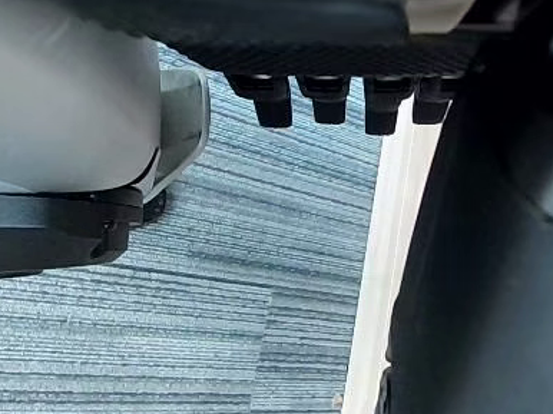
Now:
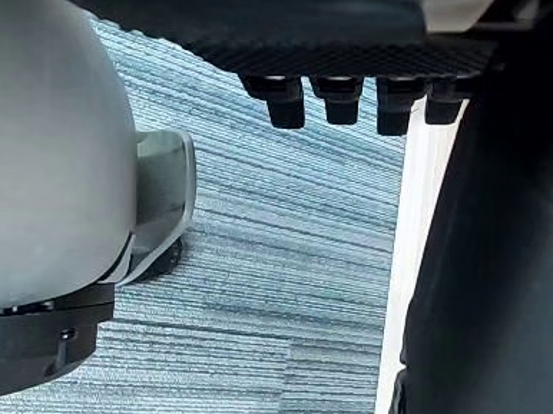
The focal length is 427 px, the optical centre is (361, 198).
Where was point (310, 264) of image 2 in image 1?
[291, 218]
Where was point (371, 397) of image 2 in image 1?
[347, 343]
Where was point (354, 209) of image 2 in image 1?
[335, 167]
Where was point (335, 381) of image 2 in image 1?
[314, 328]
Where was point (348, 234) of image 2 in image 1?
[329, 191]
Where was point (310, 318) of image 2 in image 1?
[291, 269]
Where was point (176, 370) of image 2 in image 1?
[162, 312]
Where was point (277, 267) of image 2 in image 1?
[259, 219]
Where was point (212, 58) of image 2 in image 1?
on the gripper
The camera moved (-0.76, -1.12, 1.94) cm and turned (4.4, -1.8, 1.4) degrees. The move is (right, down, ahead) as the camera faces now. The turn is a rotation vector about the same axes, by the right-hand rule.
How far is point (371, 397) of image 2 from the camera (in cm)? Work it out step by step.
In image 1: (347, 343)
Lens distortion: small
Without the rotation = (347, 343) rotated by (-4.4, 1.8, -1.4) degrees = (364, 381)
Disparity in y = 381 − 397 = -16 px
Pixels from centre = 381 − 198 = 183 px
Depth = (focal length × move down − pixels from centre × move ahead) ÷ disparity = (427 × (-1.12) − 183 × 1.94) ÷ (-16) = (-478.24 − 355.02) ÷ (-16) = -833.26 ÷ (-16) = 52.1 cm
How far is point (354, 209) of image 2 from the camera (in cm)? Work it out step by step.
In image 1: (335, 167)
Lens distortion: small
Without the rotation = (335, 167) rotated by (-4.4, 1.8, -1.4) degrees = (348, 200)
Disparity in y = 200 − 209 = -9 px, too small to triangulate
Depth ≈ 54.6 cm
